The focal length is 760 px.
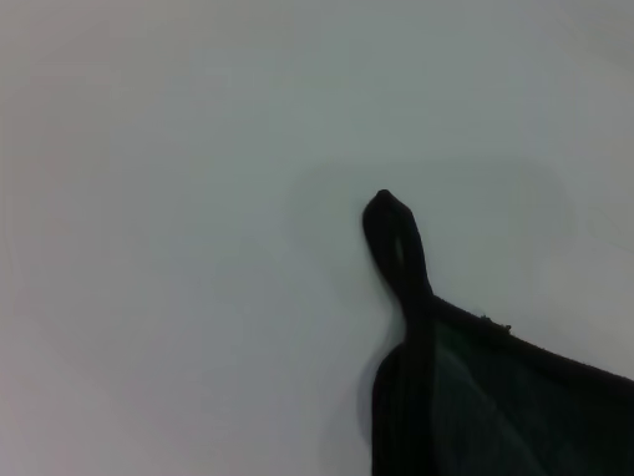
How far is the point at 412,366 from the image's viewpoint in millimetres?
221

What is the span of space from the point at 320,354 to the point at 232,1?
0.16 metres

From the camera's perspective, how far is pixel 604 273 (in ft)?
0.86

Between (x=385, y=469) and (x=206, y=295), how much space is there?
2.90 inches

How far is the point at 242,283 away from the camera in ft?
0.78

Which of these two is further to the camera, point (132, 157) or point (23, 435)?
point (132, 157)

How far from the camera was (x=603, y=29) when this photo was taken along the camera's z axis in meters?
0.34

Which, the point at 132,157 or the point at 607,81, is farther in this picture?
the point at 607,81

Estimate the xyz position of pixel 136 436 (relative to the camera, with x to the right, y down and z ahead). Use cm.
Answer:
(-4.8, 5.3, 20.8)

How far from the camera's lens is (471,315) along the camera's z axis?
23.6 centimetres

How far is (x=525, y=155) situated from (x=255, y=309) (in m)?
0.12

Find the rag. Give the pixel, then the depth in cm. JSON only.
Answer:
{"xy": [523, 428], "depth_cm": 21.3}

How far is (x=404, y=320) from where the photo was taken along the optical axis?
0.778 ft

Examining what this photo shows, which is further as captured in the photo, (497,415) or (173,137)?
(173,137)

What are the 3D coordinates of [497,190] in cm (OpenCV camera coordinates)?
(6.6, -1.8, 27.6)

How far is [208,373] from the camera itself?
0.22 meters

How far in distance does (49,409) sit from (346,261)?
98 millimetres

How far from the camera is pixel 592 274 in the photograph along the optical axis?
0.26 meters
